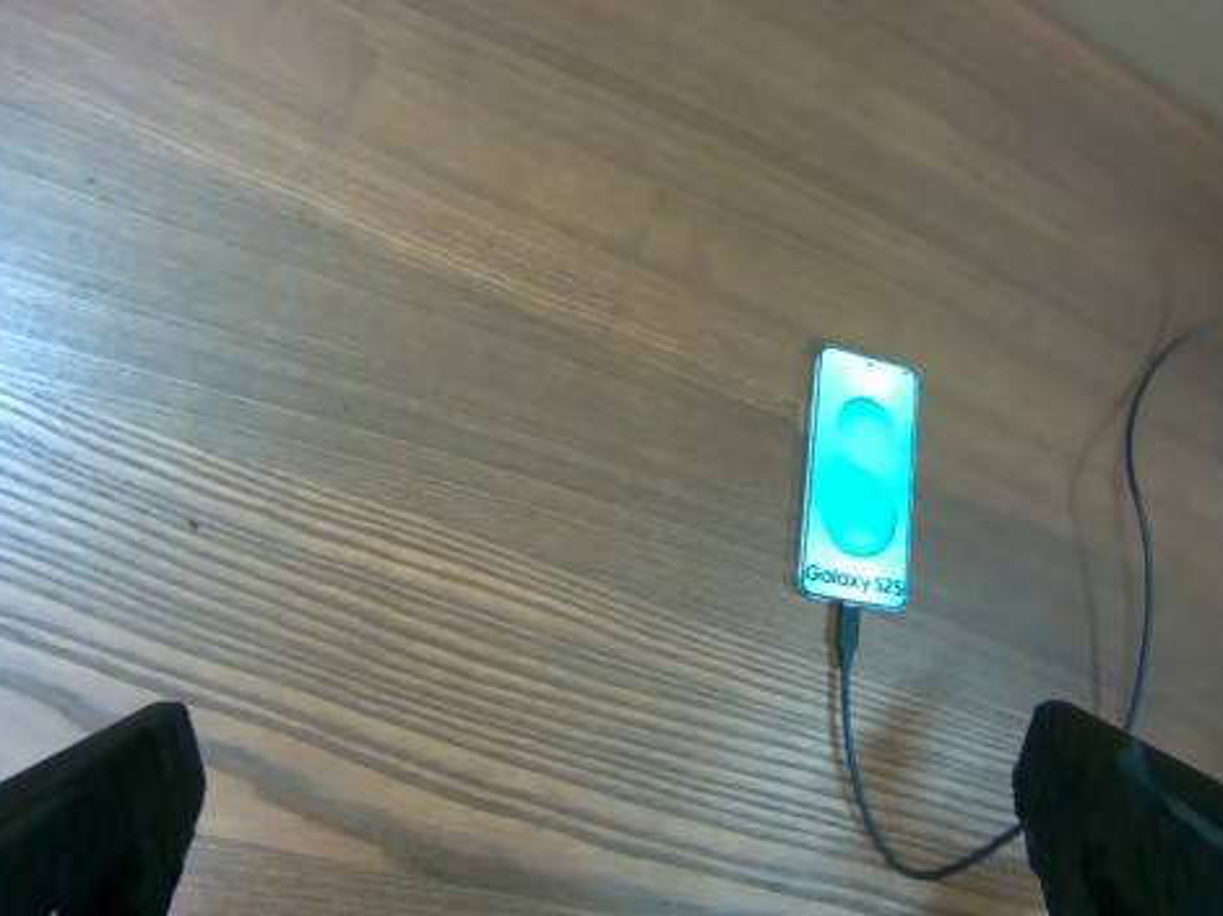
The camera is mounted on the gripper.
At full length, the phone measures close to 14 cm.
